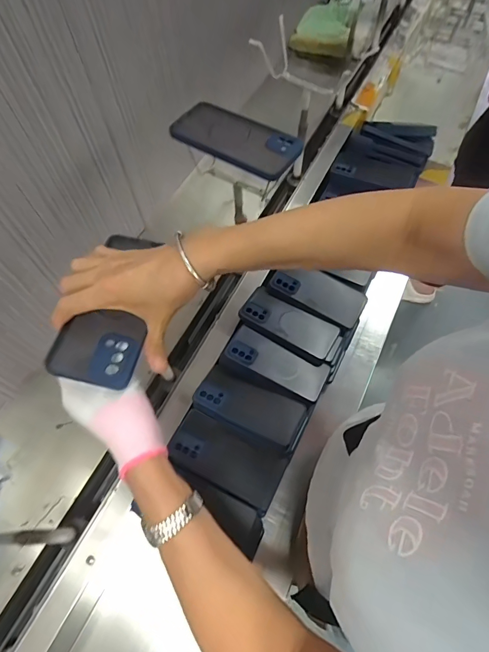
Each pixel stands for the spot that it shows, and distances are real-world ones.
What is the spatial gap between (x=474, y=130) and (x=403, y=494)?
1.232 meters

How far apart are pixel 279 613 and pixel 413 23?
1.490 meters

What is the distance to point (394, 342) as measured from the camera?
1528 mm

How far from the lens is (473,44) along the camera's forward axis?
1.100 m

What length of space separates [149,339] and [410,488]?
0.246m

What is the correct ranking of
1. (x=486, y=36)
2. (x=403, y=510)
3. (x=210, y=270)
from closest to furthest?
(x=403, y=510)
(x=210, y=270)
(x=486, y=36)

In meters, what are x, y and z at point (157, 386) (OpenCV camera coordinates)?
(-0.140, 0.098, 0.623)

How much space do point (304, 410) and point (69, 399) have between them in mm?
335

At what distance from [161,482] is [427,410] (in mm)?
219

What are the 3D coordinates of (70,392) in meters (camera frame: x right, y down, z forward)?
(-0.162, 0.062, 0.359)

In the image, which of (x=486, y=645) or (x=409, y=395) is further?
(x=409, y=395)

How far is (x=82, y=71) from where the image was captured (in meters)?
0.514

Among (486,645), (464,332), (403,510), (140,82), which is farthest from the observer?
(140,82)

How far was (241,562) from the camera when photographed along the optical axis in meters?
0.325

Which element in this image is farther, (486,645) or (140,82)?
(140,82)

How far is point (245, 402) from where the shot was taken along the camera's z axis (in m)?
0.586

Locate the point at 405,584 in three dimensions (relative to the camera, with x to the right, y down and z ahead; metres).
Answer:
(0.082, 0.131, 0.196)

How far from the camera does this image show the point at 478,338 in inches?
9.67

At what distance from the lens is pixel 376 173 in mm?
807

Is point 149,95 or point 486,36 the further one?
point 486,36

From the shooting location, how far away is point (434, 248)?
32.9 cm

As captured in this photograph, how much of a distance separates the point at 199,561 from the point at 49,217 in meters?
0.489

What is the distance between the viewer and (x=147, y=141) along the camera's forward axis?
0.681m
